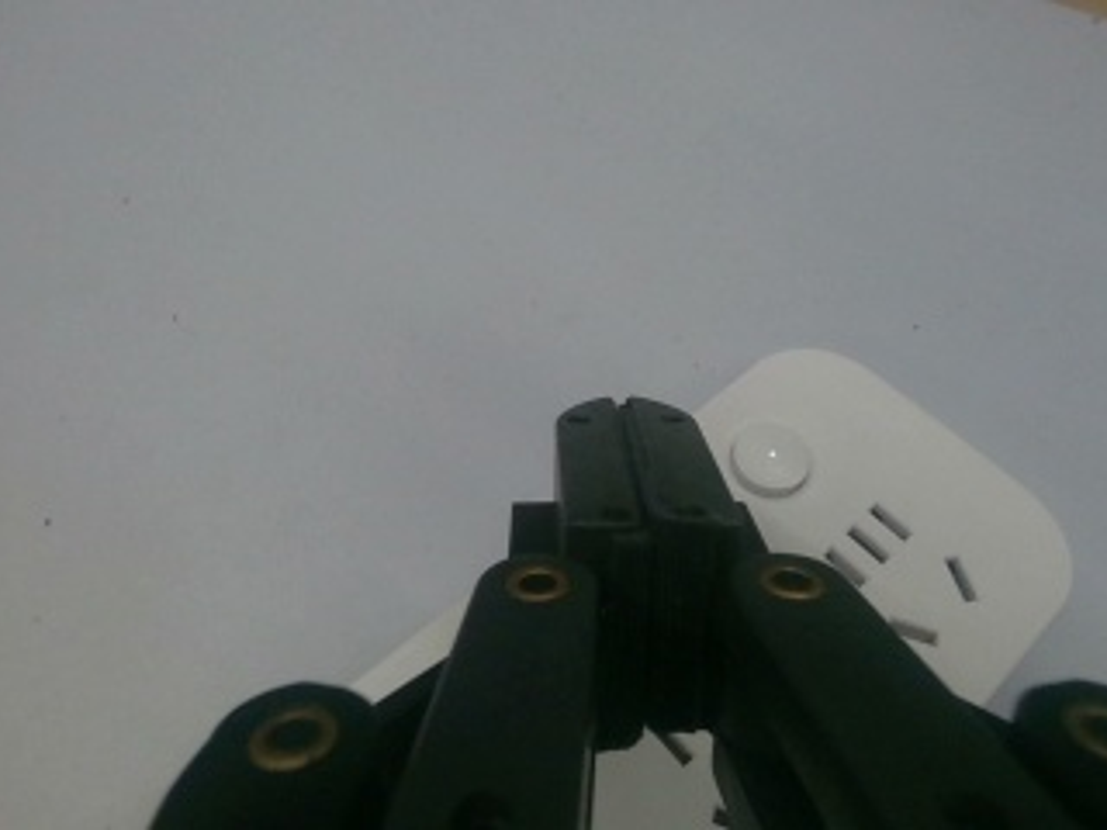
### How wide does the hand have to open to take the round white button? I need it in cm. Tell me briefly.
The round white button is roughly 1.4 centimetres across.

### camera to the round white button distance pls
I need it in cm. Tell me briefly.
The distance between the lens and the round white button is 13.6 centimetres.

